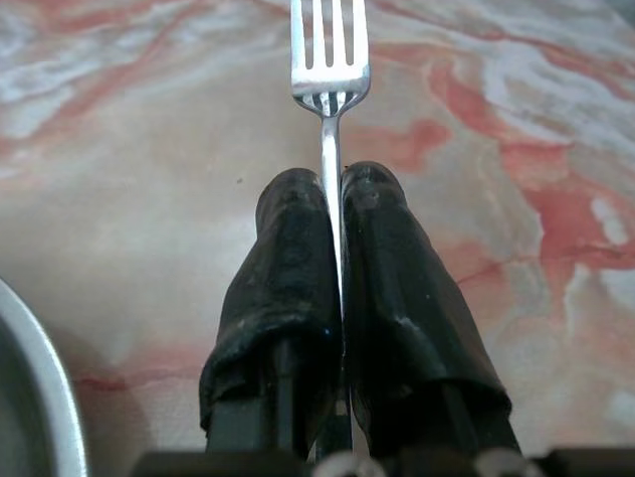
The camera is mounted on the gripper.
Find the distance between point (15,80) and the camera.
~19.1 centimeters
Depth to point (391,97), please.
~20.8 centimeters
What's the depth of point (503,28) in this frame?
~26.3 centimeters
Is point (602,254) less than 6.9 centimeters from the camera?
no
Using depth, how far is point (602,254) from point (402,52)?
~15.1 centimeters
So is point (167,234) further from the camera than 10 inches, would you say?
no
